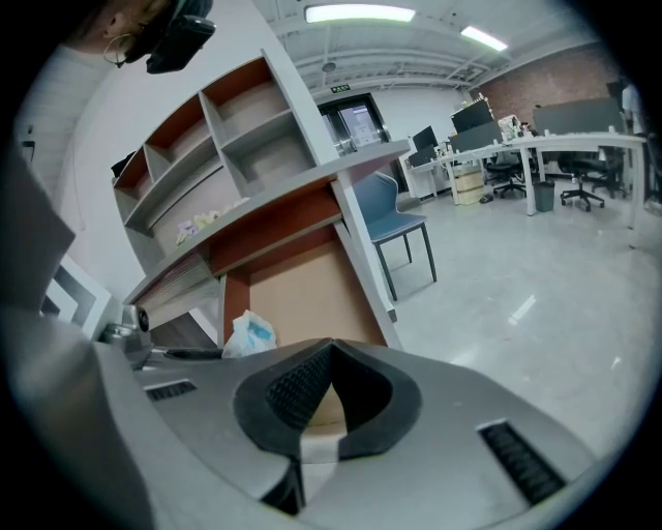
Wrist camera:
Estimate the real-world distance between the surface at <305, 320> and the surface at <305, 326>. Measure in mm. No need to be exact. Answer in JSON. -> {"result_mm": 9}
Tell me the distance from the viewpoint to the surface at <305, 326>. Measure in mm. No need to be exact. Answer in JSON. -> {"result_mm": 201}
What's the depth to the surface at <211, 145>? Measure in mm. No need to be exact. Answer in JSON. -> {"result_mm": 384}
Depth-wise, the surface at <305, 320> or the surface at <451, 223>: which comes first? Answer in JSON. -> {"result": "surface at <305, 320>"}
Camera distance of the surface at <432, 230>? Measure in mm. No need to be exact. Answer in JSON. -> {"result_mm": 1619}
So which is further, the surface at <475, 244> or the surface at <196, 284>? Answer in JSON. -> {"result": "surface at <475, 244>"}
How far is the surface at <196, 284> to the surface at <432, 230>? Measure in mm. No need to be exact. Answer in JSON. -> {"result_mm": 2037}
